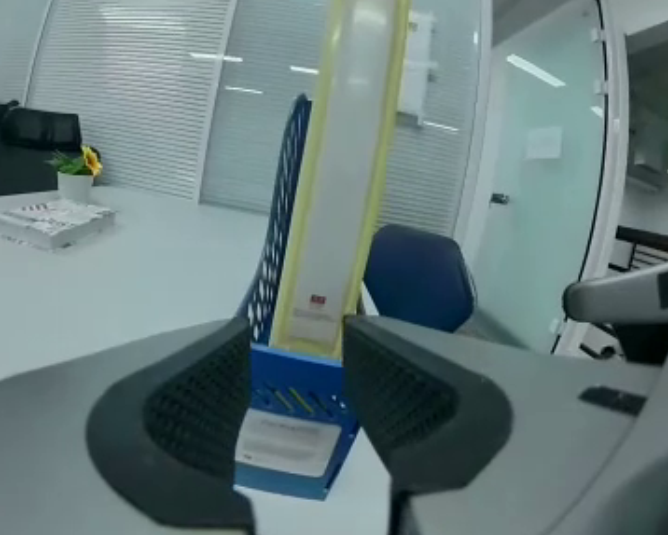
Input: Estimate the camera's range to the surface at (506,105). Answer in centimeters.
Output: The camera is 184.5 cm from the surface at (506,105).
Input: What distance separates the surface at (245,250) from the camera? Answer in centimeters.
Output: Looks like 63.3 cm.
Input: which one is more distant the surface at (202,15) or the surface at (480,334)
Output: The farther one is the surface at (480,334).
Input: Estimate depth: the surface at (465,56). Answer in centimeters.
Output: The depth is 93.4 cm.
